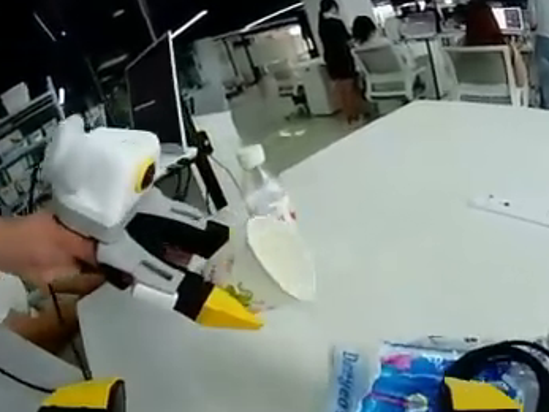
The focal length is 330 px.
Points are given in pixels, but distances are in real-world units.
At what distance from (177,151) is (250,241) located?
468 mm

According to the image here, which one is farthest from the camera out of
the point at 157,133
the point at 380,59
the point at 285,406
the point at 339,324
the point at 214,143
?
the point at 380,59

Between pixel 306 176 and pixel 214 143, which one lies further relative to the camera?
pixel 214 143

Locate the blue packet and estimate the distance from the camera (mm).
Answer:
(388, 401), 214 mm

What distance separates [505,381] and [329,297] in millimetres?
228

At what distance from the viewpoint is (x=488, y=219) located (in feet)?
1.321

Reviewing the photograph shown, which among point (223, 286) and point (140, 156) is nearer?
point (140, 156)

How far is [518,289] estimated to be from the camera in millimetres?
283

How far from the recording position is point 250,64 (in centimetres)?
492.6

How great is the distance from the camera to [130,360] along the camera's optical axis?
37.3 centimetres

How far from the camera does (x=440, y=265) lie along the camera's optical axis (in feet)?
1.186

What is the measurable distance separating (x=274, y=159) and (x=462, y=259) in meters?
3.091

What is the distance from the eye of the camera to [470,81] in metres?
1.768

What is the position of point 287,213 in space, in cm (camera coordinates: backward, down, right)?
(-40.5, 0.8, 1.5)

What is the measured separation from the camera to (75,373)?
34.4cm

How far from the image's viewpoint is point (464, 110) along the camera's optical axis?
0.850 m

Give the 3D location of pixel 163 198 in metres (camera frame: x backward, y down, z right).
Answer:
(-0.279, -0.007, -0.096)

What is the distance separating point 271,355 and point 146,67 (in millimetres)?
646

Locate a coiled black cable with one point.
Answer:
(516,379)
